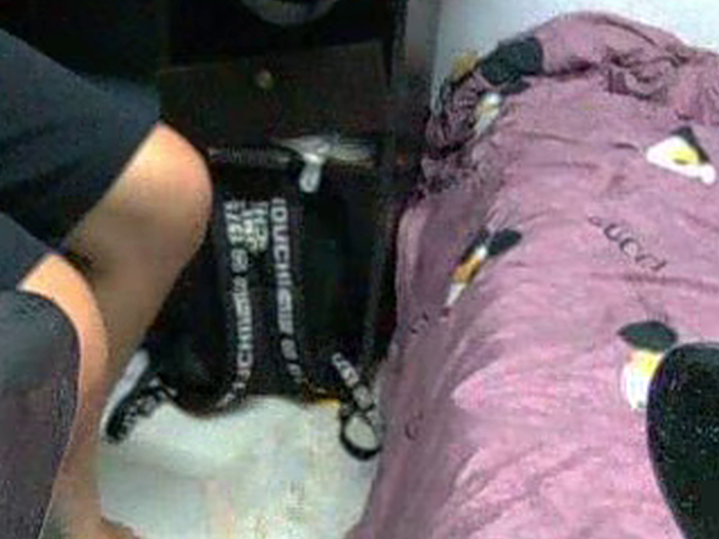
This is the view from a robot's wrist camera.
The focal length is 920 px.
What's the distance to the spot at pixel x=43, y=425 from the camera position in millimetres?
Close to 90 millimetres.
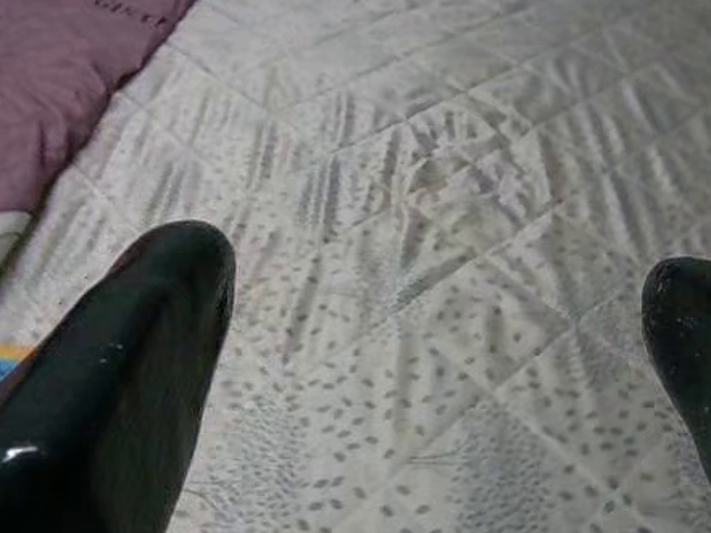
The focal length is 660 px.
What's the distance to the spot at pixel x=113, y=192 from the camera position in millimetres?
Close to 604 millimetres.
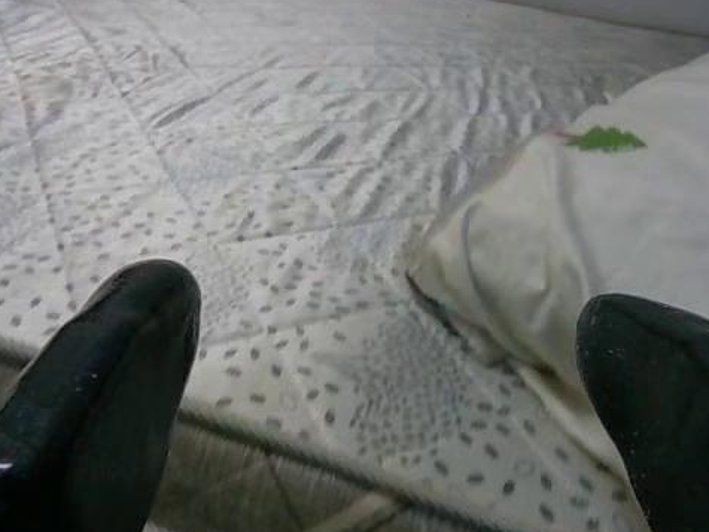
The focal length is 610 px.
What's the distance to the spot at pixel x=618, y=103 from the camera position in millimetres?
Close to 409 millimetres.
